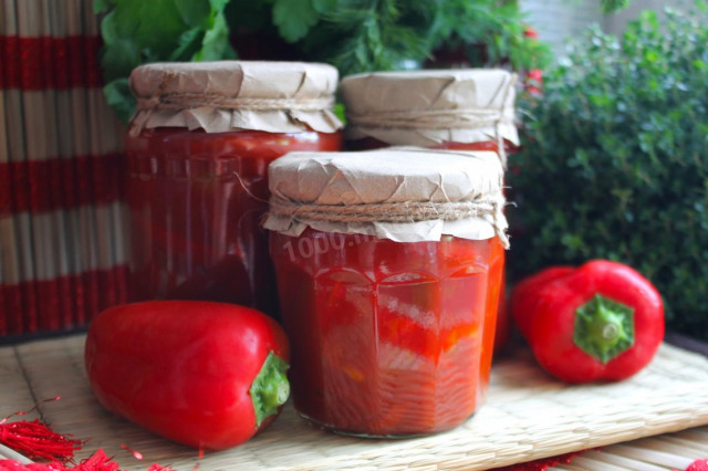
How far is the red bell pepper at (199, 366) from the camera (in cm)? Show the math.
Edges: (84, 367), (289, 367)
Actual size ≈ 7.4 cm
Apparent size = 289 - 84 = 205 px
Focal length ≈ 1390 px
Distance = focal length * actual size / apparent size = 1390 * 7.4 / 205 = 50.2 cm
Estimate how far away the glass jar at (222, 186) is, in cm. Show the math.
Edges: (234, 60), (234, 303)
Actual size ≈ 9.4 cm
Apparent size = 303 - 60 = 243 px
Distance = focal length * actual size / apparent size = 1390 * 9.4 / 243 = 53.8 cm
